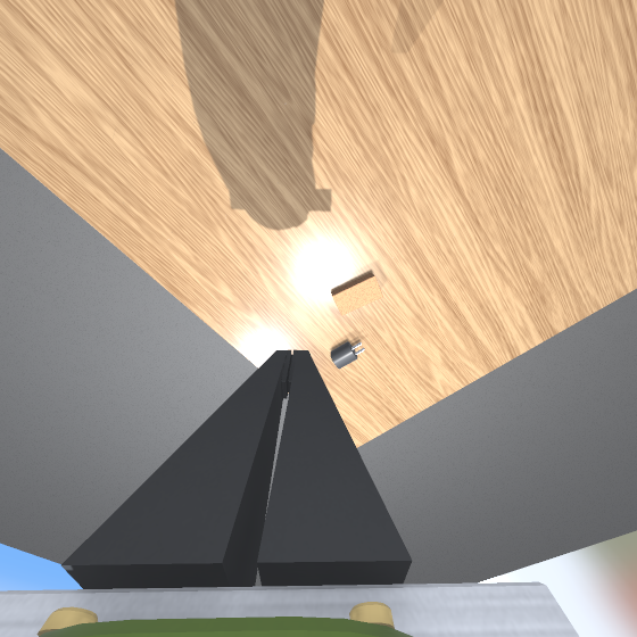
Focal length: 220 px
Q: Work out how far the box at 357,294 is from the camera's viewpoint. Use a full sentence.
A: The box at 357,294 has a depth from the camera of 32.9 centimetres.
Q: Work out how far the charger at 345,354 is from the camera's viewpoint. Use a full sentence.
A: The charger at 345,354 has a depth from the camera of 36.5 centimetres.
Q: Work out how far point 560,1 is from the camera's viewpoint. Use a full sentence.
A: Point 560,1 has a depth from the camera of 23.3 centimetres.
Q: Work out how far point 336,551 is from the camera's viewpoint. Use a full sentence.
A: Point 336,551 has a depth from the camera of 3.1 centimetres.
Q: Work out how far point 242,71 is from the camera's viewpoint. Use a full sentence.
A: Point 242,71 has a depth from the camera of 25.0 centimetres.
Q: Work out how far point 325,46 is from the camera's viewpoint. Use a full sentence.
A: Point 325,46 has a depth from the camera of 24.3 centimetres.
